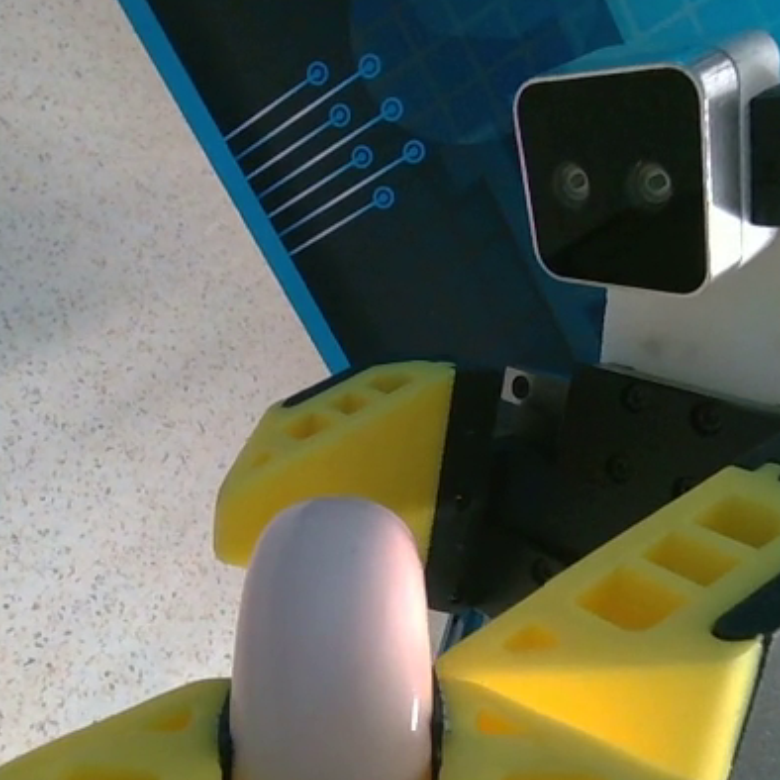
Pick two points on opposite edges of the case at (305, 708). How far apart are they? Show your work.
Real size ≈ 2.0 cm
Endpoints: (228, 708), (432, 708)
Size in pixels = 432 - 228 = 204 px
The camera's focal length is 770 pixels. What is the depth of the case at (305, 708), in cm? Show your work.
Distance = focal length · real size / size in pixels = 770 · 2.0 / 204 = 7.5 cm
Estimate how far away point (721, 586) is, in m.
0.10
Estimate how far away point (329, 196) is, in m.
0.65
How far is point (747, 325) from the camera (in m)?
0.15
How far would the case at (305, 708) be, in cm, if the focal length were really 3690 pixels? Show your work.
Distance = focal length · real size / size in pixels = 3690 · 2.0 / 204 = 36.2 cm
